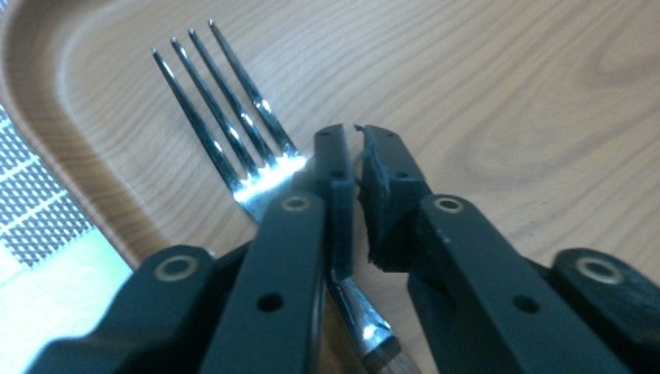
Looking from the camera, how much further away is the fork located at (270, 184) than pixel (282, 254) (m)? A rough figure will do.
0.04 m
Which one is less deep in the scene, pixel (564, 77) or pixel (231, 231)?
pixel (231, 231)
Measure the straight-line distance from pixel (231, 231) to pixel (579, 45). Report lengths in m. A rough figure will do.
0.15 m
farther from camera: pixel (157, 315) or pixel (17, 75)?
pixel (17, 75)
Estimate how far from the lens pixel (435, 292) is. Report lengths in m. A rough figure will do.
0.08 m
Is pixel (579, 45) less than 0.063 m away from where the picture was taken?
no
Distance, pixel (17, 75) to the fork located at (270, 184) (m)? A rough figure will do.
0.07 m
